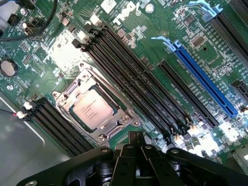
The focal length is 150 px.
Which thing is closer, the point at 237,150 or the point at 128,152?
the point at 128,152

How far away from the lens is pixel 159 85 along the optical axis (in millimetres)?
164

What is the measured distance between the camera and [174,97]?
17.0cm

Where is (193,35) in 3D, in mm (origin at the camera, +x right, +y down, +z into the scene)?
(68, -58, 148)

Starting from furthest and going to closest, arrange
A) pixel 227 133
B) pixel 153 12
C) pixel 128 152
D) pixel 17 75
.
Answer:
pixel 17 75, pixel 227 133, pixel 153 12, pixel 128 152

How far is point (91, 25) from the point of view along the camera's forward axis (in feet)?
0.481

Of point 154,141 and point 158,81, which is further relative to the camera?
point 154,141

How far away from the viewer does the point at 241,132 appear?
0.168m

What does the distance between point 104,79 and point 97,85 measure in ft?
0.033

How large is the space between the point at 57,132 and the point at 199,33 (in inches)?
8.38

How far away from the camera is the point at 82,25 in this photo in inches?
6.55

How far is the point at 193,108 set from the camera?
0.170m

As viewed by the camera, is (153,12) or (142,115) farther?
(142,115)

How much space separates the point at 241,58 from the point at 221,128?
77mm

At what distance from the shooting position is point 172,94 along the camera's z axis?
0.557ft

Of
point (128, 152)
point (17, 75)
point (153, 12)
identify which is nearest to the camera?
point (128, 152)

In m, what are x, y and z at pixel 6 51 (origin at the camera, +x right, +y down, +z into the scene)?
(-0.152, -0.056, 0.196)

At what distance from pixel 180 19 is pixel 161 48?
31mm

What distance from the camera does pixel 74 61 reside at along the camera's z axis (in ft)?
0.595

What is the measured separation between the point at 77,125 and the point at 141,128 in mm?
85

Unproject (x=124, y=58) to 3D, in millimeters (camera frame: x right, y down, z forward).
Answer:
(0, -40, 166)

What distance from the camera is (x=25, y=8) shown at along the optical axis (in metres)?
0.166

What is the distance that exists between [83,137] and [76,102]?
0.182ft
